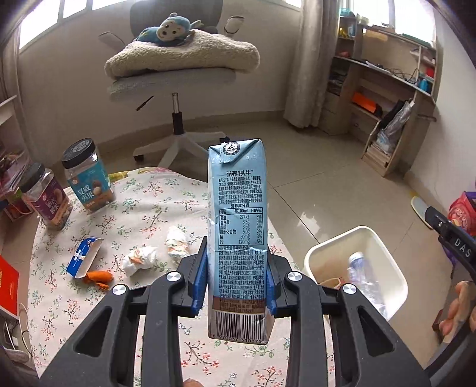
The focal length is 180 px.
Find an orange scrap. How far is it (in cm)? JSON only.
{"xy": [98, 277], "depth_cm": 23.6}
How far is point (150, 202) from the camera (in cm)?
38.3
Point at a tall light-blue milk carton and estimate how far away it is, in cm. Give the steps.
Location: (238, 208)
Endpoints: (208, 242), (267, 241)
Size in the image = √((267 − 208)² + (242 − 241)²) = 59 px
Real size ≈ 3.2 cm
Depth = focal length × real size / size in the image = 180 × 3.2 / 59 = 9.8 cm
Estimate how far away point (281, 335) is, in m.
0.21
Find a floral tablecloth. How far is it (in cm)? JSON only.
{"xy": [149, 196], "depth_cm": 40.2}
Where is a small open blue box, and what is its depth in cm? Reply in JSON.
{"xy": [83, 257], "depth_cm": 24.0}
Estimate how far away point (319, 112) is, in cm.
126.9
